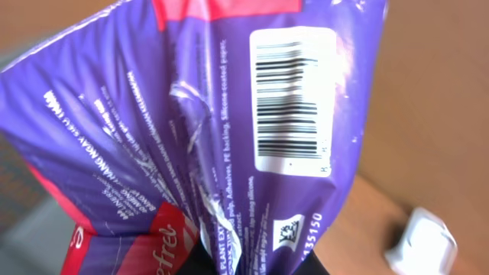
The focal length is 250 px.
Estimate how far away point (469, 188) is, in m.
0.529
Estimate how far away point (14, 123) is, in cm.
7.6
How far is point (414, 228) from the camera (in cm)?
54.2
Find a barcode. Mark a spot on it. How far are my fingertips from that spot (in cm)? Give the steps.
Where the fingertips would meet: pixel (243, 226), depth ≈ 9.5 cm
Barcode: pixel (293, 117), depth ≈ 6.1 cm
Forward = object depth − fingertip depth = 6.1 − 9.5 = -3.4 cm
Right of the fingertips ≈ 1.3 cm
Down from the fingertips ≈ -3.9 cm
Straight-line distance = √(forward² + right² + down²) = √((-3.4)² + 1.3² + (-3.9)²) = 5.3 cm
